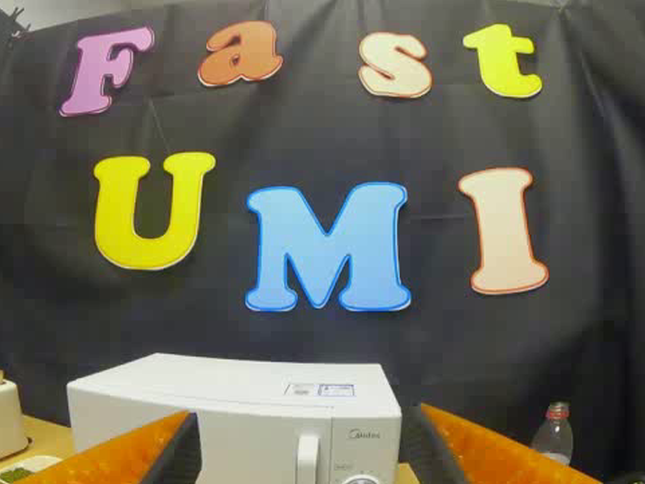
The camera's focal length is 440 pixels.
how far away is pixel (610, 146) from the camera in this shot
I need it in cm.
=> About 83.1 centimetres.
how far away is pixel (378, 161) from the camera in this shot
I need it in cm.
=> About 93.6 centimetres.
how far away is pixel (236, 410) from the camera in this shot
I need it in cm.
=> About 42.4 centimetres.
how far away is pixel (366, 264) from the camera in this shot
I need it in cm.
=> About 87.5 centimetres.
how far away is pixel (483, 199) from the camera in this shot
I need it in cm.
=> About 86.4 centimetres.
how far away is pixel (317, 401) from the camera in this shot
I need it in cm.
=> About 47.1 centimetres.
